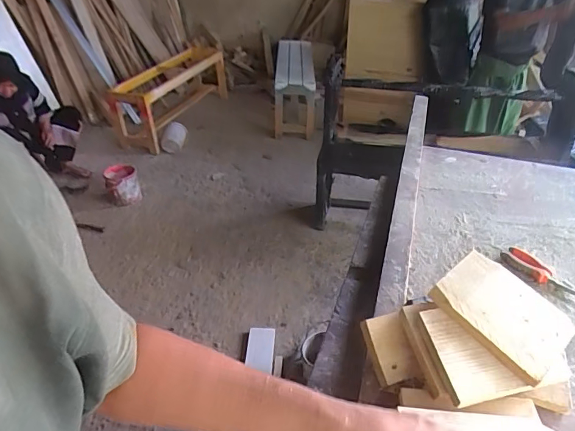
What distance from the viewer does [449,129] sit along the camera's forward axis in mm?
2310

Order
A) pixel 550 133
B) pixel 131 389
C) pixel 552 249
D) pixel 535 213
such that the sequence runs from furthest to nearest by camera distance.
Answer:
pixel 550 133, pixel 535 213, pixel 552 249, pixel 131 389

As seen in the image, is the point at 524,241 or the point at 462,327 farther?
the point at 524,241

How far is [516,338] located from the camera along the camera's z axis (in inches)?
24.27

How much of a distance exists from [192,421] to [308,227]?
2.307m

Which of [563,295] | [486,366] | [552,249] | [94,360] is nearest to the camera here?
[94,360]

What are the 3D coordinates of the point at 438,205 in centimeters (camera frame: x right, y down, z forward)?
(40.2, -2.7, 113.2)

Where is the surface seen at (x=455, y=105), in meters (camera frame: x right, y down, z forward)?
(0.844, -0.553, 2.119)

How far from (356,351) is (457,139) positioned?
6.553 ft

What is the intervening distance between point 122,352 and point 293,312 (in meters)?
1.705

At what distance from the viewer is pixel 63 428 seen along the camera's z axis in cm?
27.2

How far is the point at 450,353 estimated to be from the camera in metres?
0.617

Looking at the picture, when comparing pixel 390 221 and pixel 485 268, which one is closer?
pixel 485 268

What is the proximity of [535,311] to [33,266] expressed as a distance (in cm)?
67.8

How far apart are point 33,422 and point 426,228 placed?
93.2 cm

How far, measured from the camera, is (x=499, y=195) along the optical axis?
45.63 inches

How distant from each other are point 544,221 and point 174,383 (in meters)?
0.996

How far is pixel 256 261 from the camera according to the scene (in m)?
2.426

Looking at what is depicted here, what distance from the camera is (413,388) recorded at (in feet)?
2.047

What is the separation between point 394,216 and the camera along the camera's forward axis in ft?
3.495

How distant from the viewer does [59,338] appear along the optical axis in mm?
243

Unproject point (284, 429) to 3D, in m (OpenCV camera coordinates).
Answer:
(-0.002, 0.203, 0.414)

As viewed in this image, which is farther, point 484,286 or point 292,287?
point 292,287
